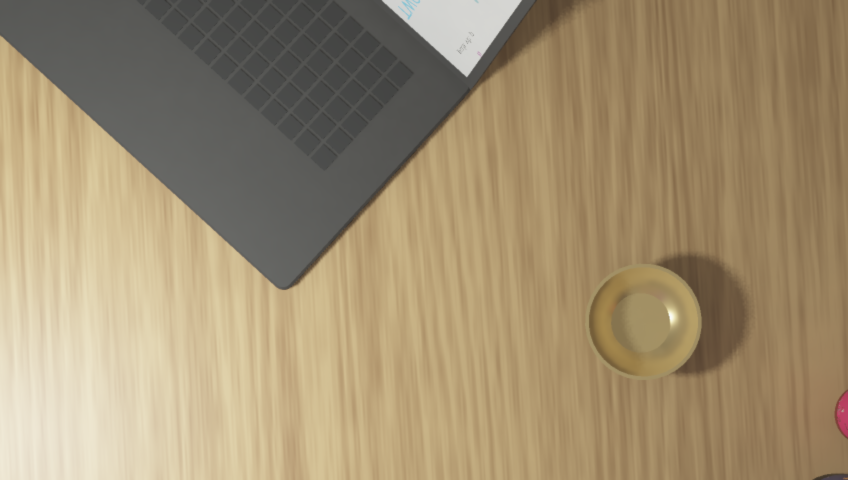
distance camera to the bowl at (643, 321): 2.17 m
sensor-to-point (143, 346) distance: 2.18 m
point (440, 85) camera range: 2.18 m
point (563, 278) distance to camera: 2.18 m
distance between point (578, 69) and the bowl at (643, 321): 0.22 m
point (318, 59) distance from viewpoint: 2.18 m
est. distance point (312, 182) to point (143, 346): 0.20 m
